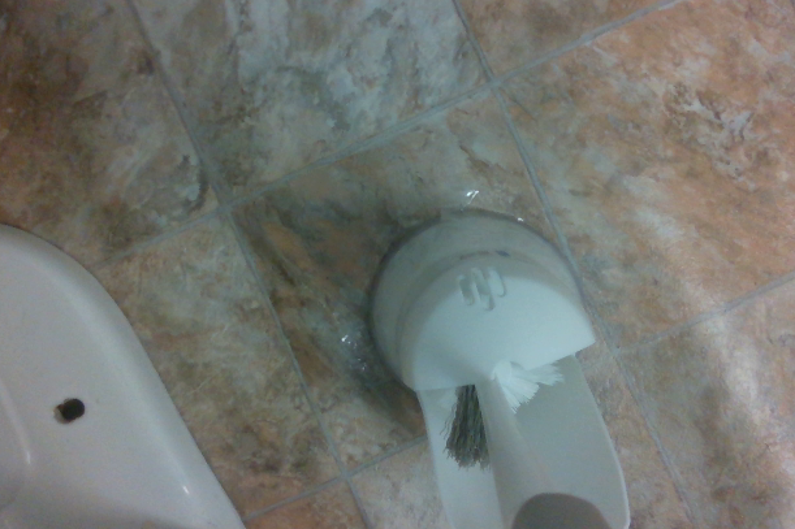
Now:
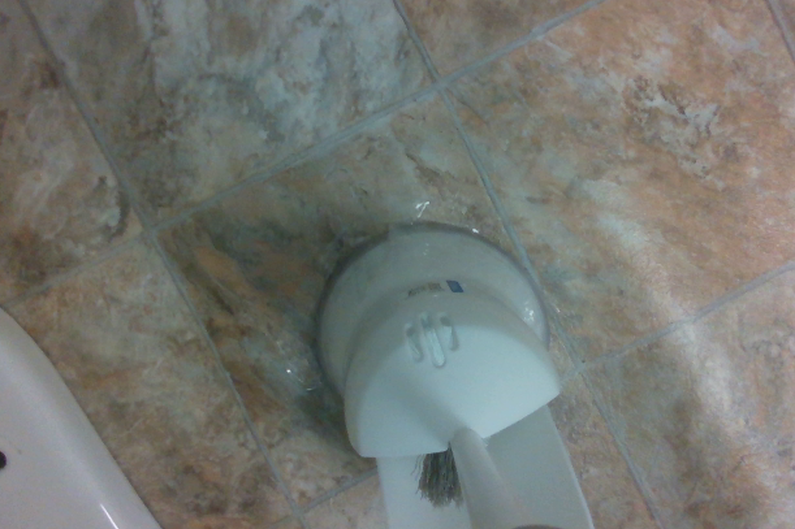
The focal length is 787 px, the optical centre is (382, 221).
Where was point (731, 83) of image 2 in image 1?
[765, 93]
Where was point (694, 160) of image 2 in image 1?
[727, 162]
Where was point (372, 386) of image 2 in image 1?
[429, 326]
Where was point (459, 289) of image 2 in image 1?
[506, 254]
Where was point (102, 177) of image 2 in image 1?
[186, 156]
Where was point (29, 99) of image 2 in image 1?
[126, 83]
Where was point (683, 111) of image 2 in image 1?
[719, 116]
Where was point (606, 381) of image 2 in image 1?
[639, 366]
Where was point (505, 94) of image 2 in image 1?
[553, 94]
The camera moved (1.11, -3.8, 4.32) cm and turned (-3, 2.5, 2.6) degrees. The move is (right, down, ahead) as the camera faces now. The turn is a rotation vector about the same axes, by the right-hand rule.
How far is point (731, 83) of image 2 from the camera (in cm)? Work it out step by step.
Match in image 1: (765, 93)
Lens distortion: small
Corrected for the turn = (765, 93) rotated by (3, -2.5, -2.6) degrees = (720, 37)
Parallax in y = 37 - 83 = -46 px
Pixels from centre = 37 - 221 = -184 px
Depth = (focal length * move down - pixels from centre * move ahead) / parallax = (787 * (-3.8) - (-184) * 4.32) / (-46) = (-2990.6 - (-794.88)) / (-46) = -2195.72 / (-46) = 47.7 cm
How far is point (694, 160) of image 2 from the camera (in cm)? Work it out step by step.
Match in image 1: (727, 162)
Lens distortion: small
Corrected for the turn = (727, 162) rotated by (3, -2.5, -2.6) degrees = (685, 107)
Parallax in y = 107 - 160 = -53 px
Pixels from centre = 107 - 221 = -114 px
Depth = (focal length * move down - pixels from centre * move ahead) / parallax = (787 * (-3.8) - (-114) * 4.32) / (-53) = (-2990.6 - (-492.48)) / (-53) = -2498.12 / (-53) = 47.1 cm
